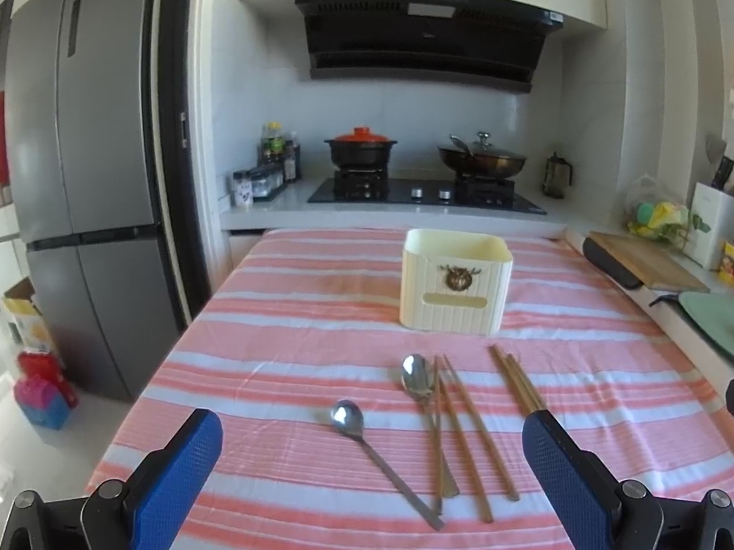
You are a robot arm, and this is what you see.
- Of the box at pixel column 455, row 273 and the chopstick at pixel column 472, row 409, which is a longer way from the camera?
- From the camera's viewpoint, the farther of the box at pixel column 455, row 273 and the chopstick at pixel column 472, row 409 is the box.
- Which has more distance from the camera: the spoon at pixel column 346, row 417 or the grey fridge at pixel column 95, row 242?
- Comparing the spoon at pixel column 346, row 417 and the grey fridge at pixel column 95, row 242, the more distant object is the grey fridge.
- Would you mind estimating how wide the box at pixel column 455, row 273 is in inches?
- In reality, the box at pixel column 455, row 273 is 6.2 in wide.
- The grey fridge at pixel column 95, row 242 and the box at pixel column 455, row 273: distance in inches?
- The distance from the grey fridge at pixel column 95, row 242 to the box at pixel column 455, row 273 is 45.5 in.
